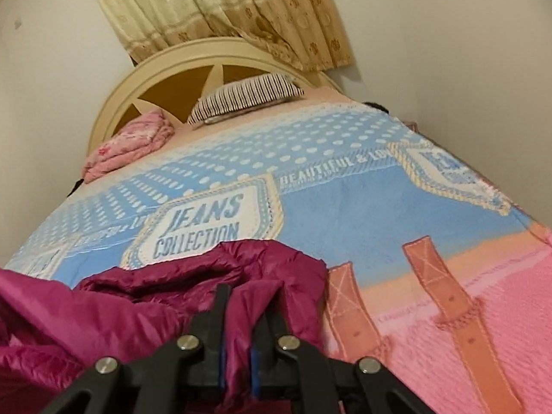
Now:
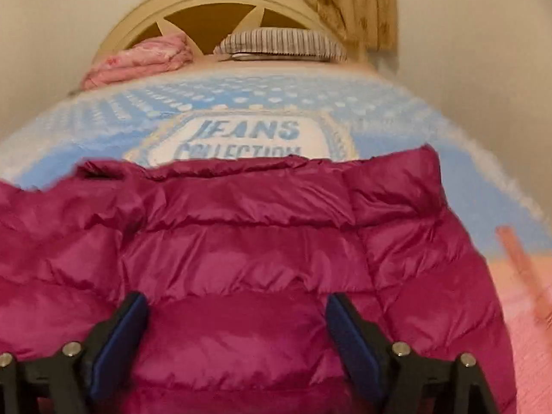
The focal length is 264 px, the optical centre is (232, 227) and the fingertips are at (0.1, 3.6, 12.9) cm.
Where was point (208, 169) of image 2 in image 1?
[163, 276]
